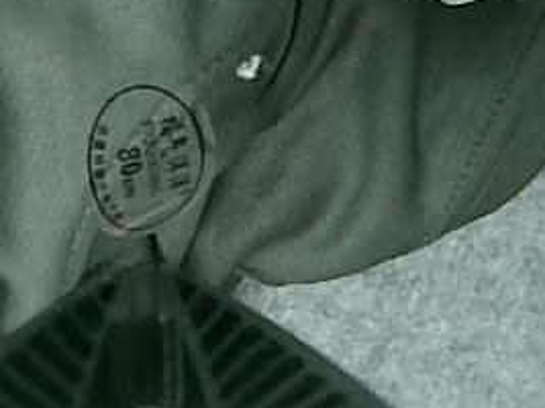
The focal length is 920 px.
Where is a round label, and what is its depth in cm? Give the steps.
Pixel: (145, 141)
Edge pixels: (88, 159), (203, 159)
Apparent span = 203 − 88 = 115 px
Real span ≈ 2.1 cm
Distance = focal length × real span ÷ apparent span = 920 × 2.1 ÷ 115 = 16.8 cm
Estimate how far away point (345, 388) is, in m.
0.101
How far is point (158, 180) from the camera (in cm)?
16.8
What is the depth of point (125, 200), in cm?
16.7
